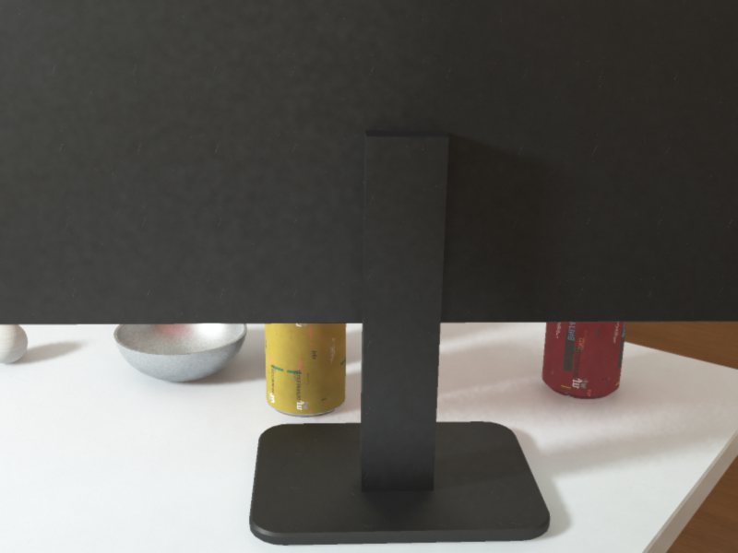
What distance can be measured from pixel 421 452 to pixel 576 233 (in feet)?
0.65

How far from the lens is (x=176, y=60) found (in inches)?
24.30

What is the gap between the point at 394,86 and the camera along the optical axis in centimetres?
63.1

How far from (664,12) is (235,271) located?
34.7 centimetres

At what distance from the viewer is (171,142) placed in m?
0.63

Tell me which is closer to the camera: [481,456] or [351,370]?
[481,456]

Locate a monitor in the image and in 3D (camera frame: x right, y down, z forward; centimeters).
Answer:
(372,205), at (0.2, -4.8, 62.9)

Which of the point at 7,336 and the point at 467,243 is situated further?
the point at 7,336

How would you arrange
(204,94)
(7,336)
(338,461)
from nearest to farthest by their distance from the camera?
(204,94), (338,461), (7,336)

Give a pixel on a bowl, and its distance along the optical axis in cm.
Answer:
(179, 344), 96.7 cm

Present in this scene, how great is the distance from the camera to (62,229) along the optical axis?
649mm

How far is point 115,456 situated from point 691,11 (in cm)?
55.7

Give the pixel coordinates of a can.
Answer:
(305, 368)

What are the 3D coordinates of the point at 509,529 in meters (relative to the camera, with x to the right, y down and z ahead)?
(0.100, 0.180, 0.654)

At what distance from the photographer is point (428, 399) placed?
67.7cm

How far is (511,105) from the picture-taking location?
2.097 ft

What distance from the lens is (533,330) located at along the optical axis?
1051 mm

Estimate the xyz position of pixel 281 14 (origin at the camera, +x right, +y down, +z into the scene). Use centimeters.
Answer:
(-5.8, -17.4, 61.2)

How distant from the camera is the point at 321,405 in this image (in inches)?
32.71

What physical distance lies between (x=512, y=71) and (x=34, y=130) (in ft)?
1.08
